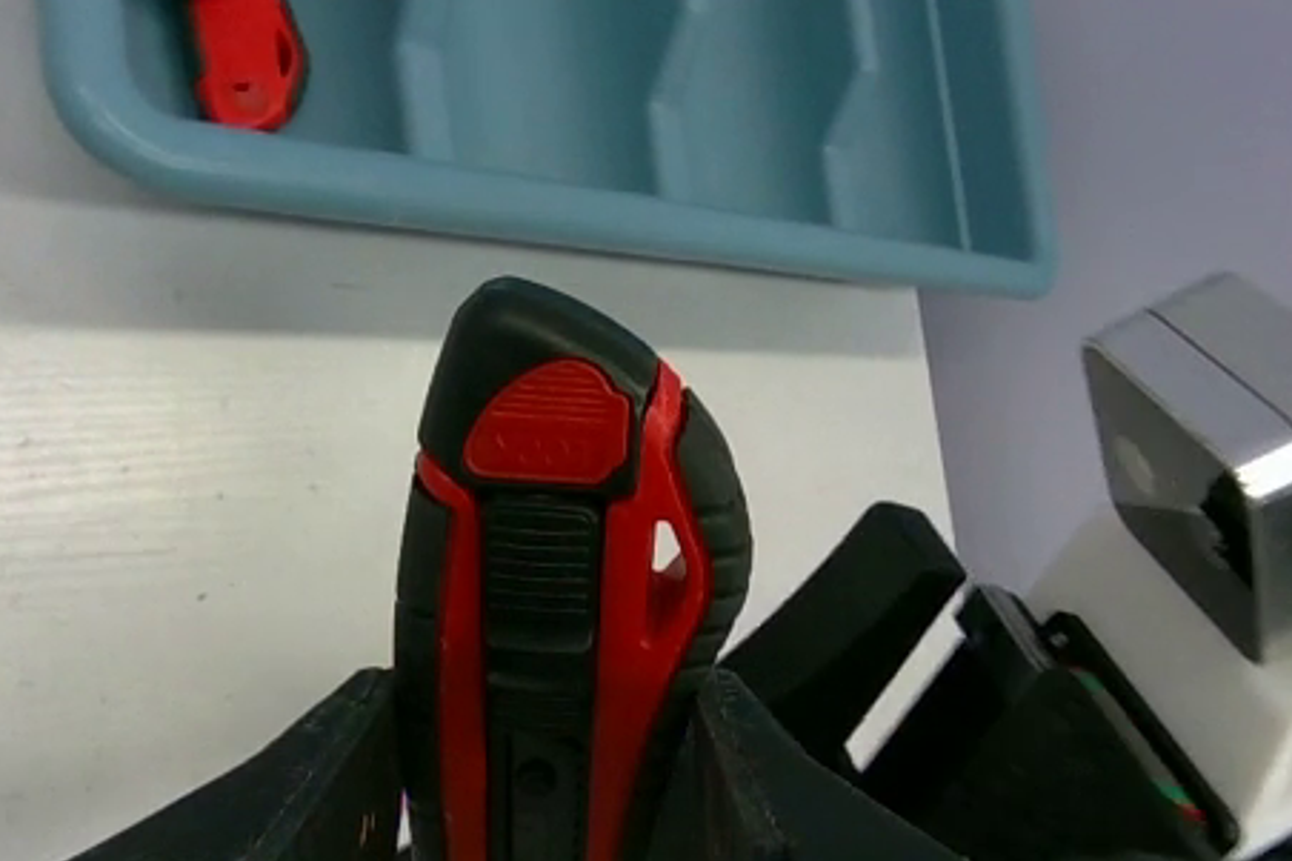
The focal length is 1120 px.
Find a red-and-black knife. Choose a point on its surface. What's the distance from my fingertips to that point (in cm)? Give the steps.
Where the fingertips would meet: pixel (540, 697), depth: about 14.9 cm
Red-and-black knife: pixel (555, 656), depth: about 13.7 cm
Ahead = object depth - fingertip depth = 13.7 - 14.9 = -1.2 cm
Right of the fingertips: about 0.2 cm
Down from the fingertips: about -0.6 cm
Distance = sqrt(ahead^2 + right^2 + down^2) = sqrt((-1.2)^2 + 0.2^2 + (-0.6)^2) = 1.4 cm
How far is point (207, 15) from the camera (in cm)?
35.8
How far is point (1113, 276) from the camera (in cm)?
63.3
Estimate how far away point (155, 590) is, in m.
0.352
